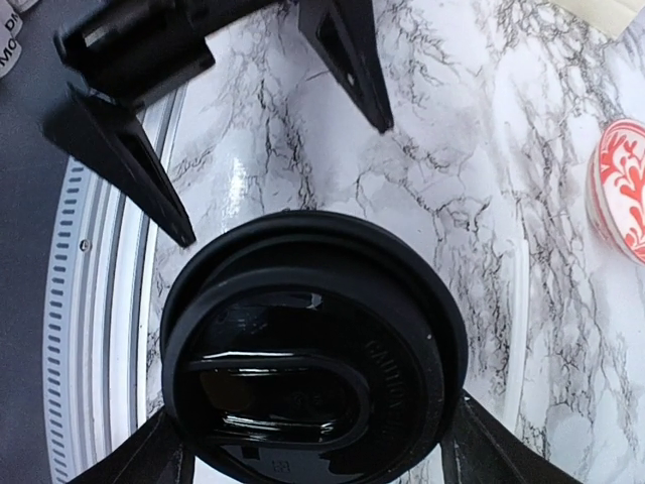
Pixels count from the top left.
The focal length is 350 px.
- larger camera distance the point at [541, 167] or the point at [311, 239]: the point at [541, 167]
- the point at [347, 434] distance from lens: 3 inches
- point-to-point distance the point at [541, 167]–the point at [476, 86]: 3 inches
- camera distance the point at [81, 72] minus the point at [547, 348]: -4 inches
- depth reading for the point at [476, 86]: 10 inches
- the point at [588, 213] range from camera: 9 inches
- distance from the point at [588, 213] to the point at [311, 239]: 11 inches
